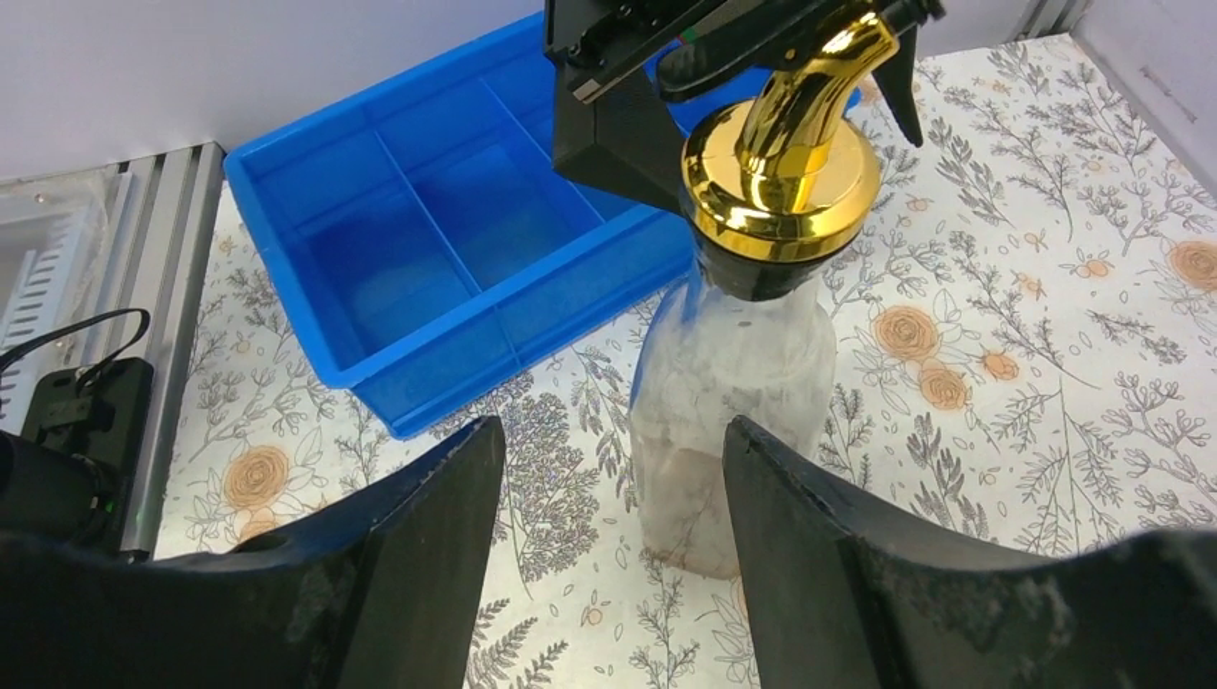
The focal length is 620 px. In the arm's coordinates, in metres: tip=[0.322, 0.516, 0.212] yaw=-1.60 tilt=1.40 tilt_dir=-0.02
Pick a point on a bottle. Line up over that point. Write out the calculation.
Bottle: at (779, 164)
Going straight down, the gripper lands at: (635, 582)
Offset right in the image ≈ 0.032 m
Offset up in the image ≈ 0.020 m
Image right, in the arm's axes = (cos(yaw), sin(yaw)) = (cos(-1.60), sin(-1.60)) = (-0.029, -1.000)
Image up, in the arm's axes = (-sin(yaw), cos(yaw)) = (1.000, -0.029)
Move = offset right × image right + offset up × image up = 0.032 × (-0.029, -1.000) + 0.020 × (1.000, -0.029) = (0.019, -0.033) m
Target = tip + move = (0.322, 0.516) + (0.019, -0.033) = (0.341, 0.483) m
Length of the move = √(0.019² + (-0.033)²) = 0.038 m
Lined up before moving (within 0.02 m)? 0.038 ≥ 0.02, so no
